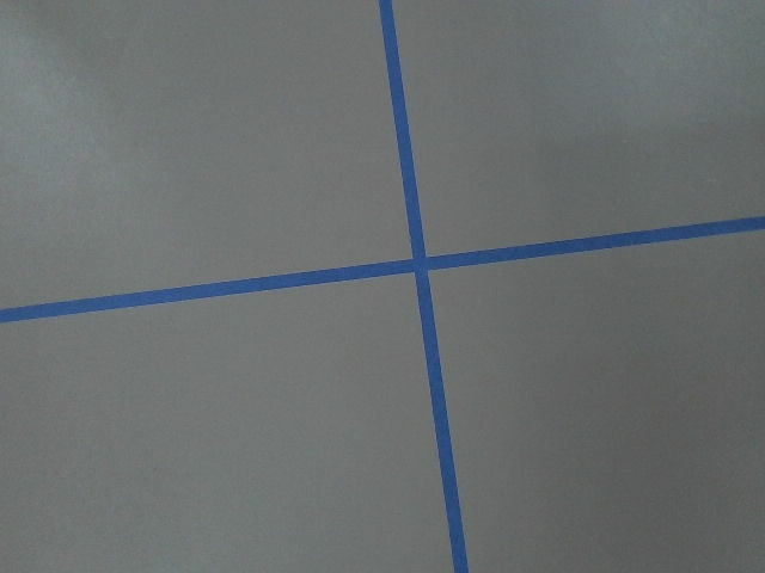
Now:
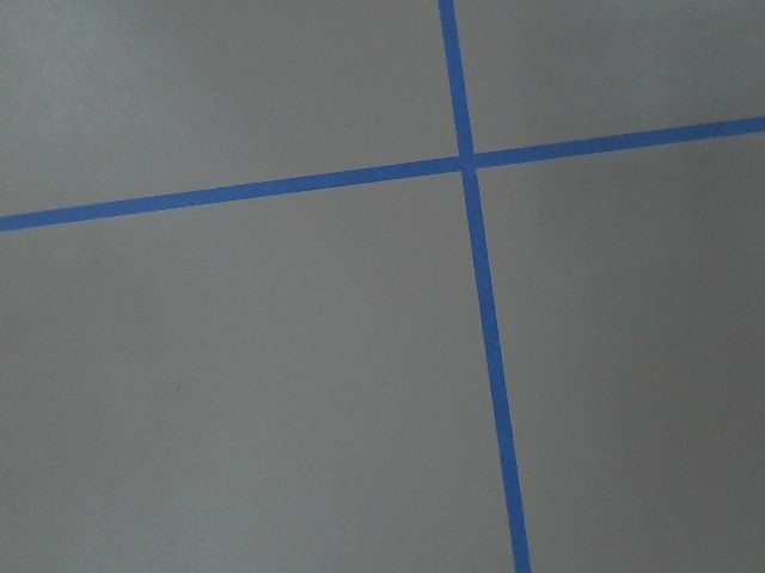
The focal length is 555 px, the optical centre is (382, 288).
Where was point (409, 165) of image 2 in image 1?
[368, 266]
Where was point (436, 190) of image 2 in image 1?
[392, 289]
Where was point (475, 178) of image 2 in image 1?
[426, 278]
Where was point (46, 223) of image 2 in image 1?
[34, 317]
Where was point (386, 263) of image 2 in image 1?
[347, 354]
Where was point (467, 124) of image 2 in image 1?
[420, 231]
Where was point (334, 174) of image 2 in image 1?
[300, 274]
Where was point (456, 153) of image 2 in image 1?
[410, 256]
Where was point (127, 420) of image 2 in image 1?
[105, 501]
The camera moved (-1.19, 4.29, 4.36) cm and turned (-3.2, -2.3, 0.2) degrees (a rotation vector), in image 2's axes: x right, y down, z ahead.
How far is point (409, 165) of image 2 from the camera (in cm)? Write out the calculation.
In image 1: (368, 266)
Lens distortion: small
Without the rotation = (368, 266) rotated by (3.2, 2.3, -0.2) degrees = (390, 235)
Parallax in y = 235 - 165 = 70 px
Pixels from centre = 235 - 288 = -53 px
Depth = (focal length * move down - pixels from centre * move ahead) / parallax = (555 * 4.29 - (-53) * 4.36) / 70 = (2380.95 - (-231.08)) / 70 = 2612.03 / 70 = 37.3 cm
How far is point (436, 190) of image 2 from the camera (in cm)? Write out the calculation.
In image 1: (392, 289)
Lens distortion: small
Without the rotation = (392, 289) rotated by (3.2, 2.3, -0.2) degrees = (414, 258)
Parallax in y = 258 - 190 = 68 px
Pixels from centre = 258 - 288 = -30 px
Depth = (focal length * move down - pixels from centre * move ahead) / parallax = (555 * 4.29 - (-30) * 4.36) / 68 = (2380.95 - (-130.8)) / 68 = 2511.75 / 68 = 36.9 cm
